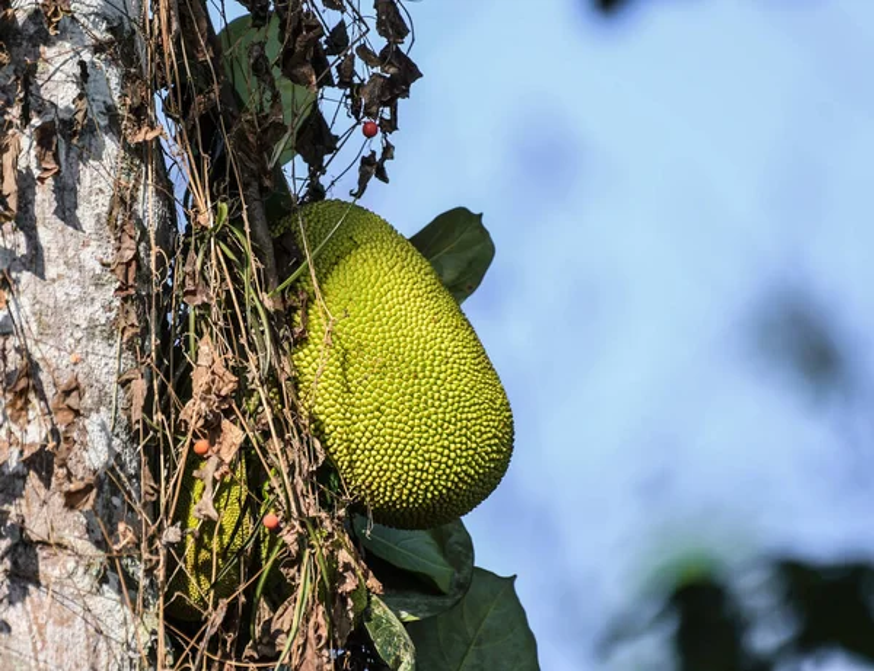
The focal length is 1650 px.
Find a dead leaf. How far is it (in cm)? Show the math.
Position in the image: (209, 389)
Edges: (200, 428), (209, 338)
Apparent span = √((209 − 200)² + (428 − 338)²) = 90 px
Actual span ≈ 10.1 cm
Distance = focal length × actual span / apparent span = 1650 × 10.1 / 90 = 185.2 cm
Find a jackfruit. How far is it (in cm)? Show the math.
Position in the image: (396, 373)
Edges: (327, 201), (452, 518)
Apparent span = √((452 − 327)² + (518 − 201)²) = 341 px
Actual span ≈ 41.9 cm
Distance = focal length × actual span / apparent span = 1650 × 41.9 / 341 = 202.7 cm
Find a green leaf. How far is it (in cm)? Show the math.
Position in the image: (251, 83)
Edges: (235, 19), (293, 156)
Apparent span = √((293 − 235)² + (156 − 19)²) = 149 px
Actual span ≈ 19.1 cm
Distance = focal length × actual span / apparent span = 1650 × 19.1 / 149 = 211.5 cm
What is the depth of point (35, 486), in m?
1.633
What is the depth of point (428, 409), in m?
2.007
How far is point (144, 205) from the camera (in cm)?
181.3
